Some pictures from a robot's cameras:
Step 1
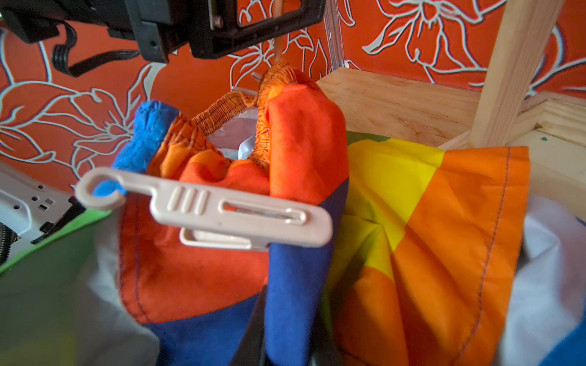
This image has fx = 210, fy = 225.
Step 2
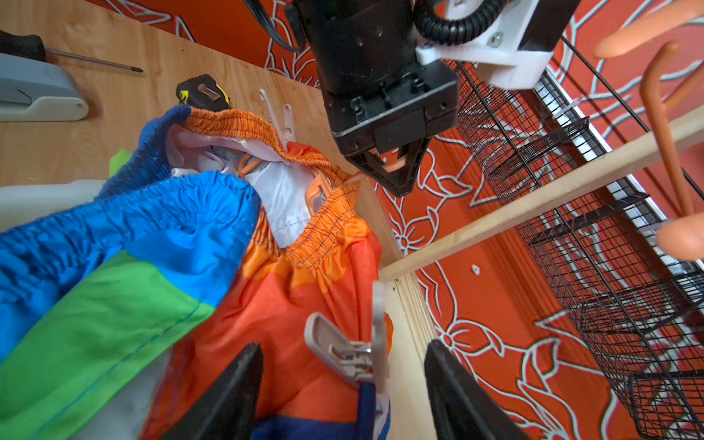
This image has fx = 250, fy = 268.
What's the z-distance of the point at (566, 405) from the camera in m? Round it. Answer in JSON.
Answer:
{"result_m": 0.44}
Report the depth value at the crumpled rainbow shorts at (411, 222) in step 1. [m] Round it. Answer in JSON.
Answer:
{"result_m": 0.13}
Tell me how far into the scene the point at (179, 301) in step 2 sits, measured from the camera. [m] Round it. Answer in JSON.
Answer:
{"result_m": 0.09}
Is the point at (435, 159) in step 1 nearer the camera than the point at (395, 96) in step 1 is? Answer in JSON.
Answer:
{"result": true}
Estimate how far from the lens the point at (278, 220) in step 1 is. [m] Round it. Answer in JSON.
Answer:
{"result_m": 0.07}
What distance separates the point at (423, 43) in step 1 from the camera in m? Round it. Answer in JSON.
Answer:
{"result_m": 0.49}
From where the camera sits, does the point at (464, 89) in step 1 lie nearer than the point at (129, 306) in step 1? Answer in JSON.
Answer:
{"result": false}
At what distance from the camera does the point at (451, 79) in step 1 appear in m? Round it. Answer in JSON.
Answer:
{"result_m": 0.47}
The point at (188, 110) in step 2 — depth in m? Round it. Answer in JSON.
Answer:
{"result_m": 0.18}
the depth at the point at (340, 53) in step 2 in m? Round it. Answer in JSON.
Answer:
{"result_m": 0.12}
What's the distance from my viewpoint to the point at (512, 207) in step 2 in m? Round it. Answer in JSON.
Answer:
{"result_m": 0.28}
